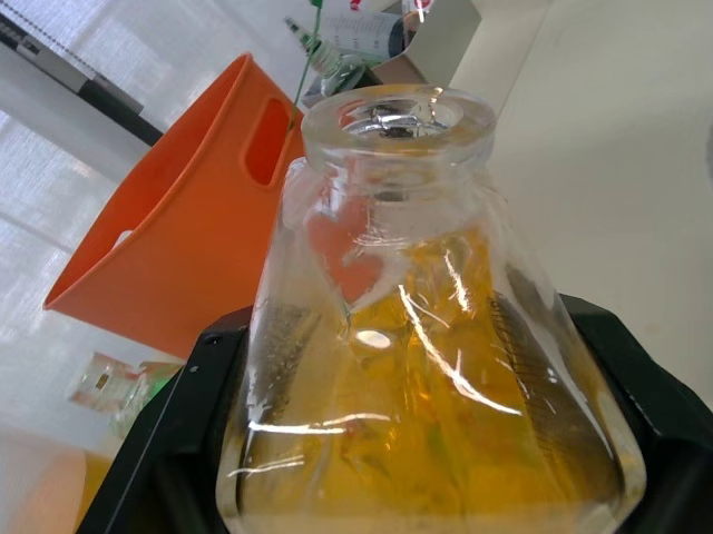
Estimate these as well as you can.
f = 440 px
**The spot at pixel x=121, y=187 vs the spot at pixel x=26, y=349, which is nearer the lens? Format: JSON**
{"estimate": "spot at pixel x=121, y=187"}

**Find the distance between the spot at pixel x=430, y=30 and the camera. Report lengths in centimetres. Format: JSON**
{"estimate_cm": 38.6}

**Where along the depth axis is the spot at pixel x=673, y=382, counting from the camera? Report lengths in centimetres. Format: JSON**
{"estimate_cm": 6.3}

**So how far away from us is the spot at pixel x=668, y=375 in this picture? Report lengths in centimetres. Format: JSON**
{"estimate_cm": 6.4}

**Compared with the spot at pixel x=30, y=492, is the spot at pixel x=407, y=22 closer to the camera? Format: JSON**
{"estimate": false}

